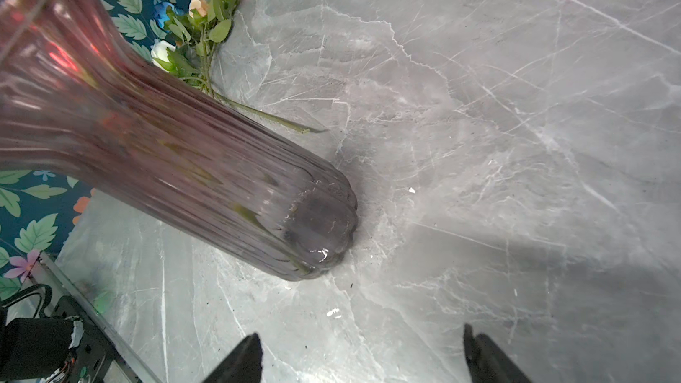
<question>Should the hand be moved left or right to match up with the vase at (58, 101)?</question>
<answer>left</answer>
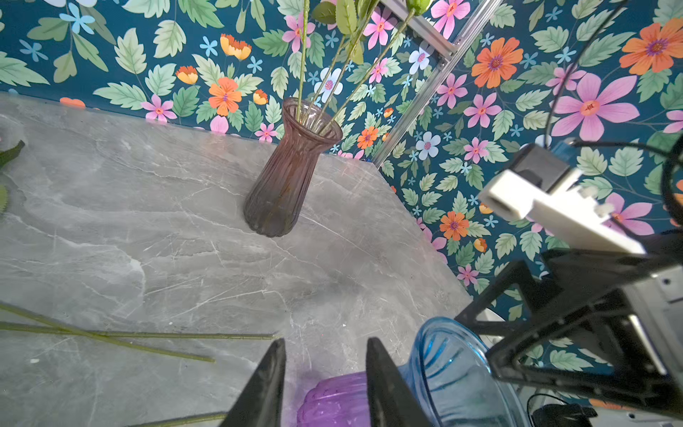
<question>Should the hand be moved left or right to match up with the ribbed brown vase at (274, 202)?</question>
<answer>left</answer>
